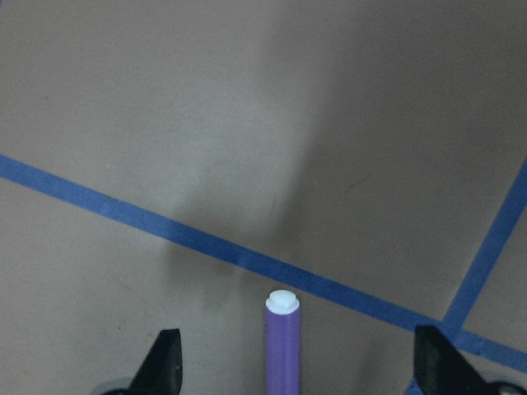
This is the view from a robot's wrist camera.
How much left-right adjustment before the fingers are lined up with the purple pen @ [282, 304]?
The left/right gap between the gripper fingers and the purple pen @ [282, 304] measures 5 mm to the left.
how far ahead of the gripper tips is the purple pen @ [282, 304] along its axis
The approach depth from the fingertips to the purple pen @ [282, 304] is about 13 mm.
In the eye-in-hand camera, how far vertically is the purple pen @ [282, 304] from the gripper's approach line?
The TCP, moving up or down in the tool frame to center on the purple pen @ [282, 304], needs to go 8 mm up.
